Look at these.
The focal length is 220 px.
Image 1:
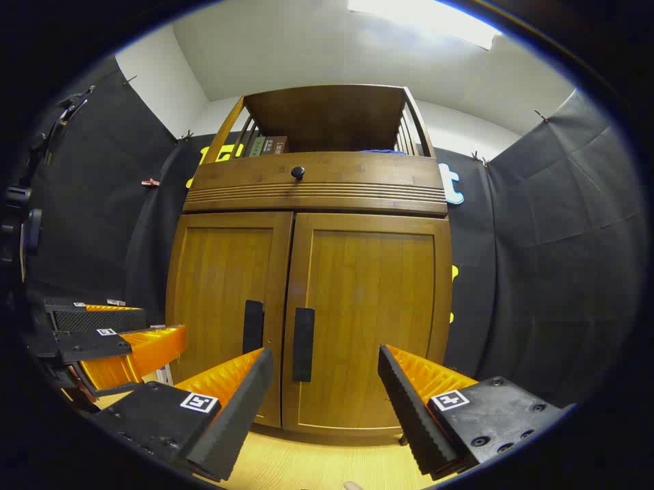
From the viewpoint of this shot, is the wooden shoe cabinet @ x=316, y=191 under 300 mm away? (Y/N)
N
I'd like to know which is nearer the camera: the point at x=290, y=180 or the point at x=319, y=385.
The point at x=319, y=385
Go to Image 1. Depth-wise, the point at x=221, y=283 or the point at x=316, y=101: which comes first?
The point at x=221, y=283
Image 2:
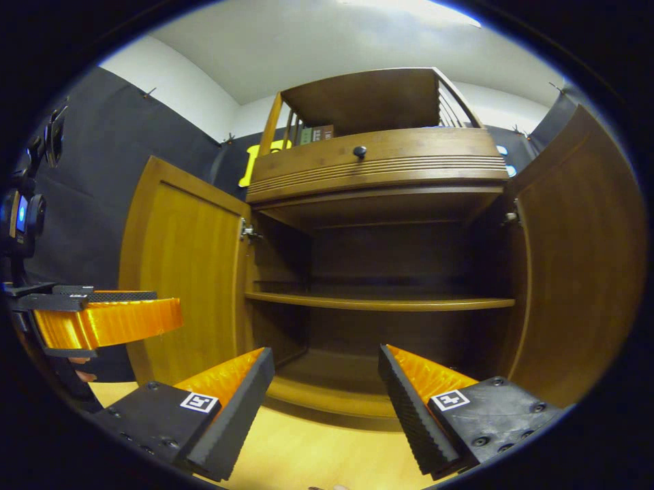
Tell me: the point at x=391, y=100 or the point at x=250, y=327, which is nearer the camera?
The point at x=250, y=327
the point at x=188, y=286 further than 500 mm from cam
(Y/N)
N
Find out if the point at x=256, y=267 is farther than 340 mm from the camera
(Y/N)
Y
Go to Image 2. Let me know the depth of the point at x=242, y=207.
450 mm
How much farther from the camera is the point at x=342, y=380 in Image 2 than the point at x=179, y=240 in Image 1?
129 mm
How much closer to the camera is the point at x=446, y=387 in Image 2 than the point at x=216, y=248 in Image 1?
313 mm
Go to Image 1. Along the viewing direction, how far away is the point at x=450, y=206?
968 mm
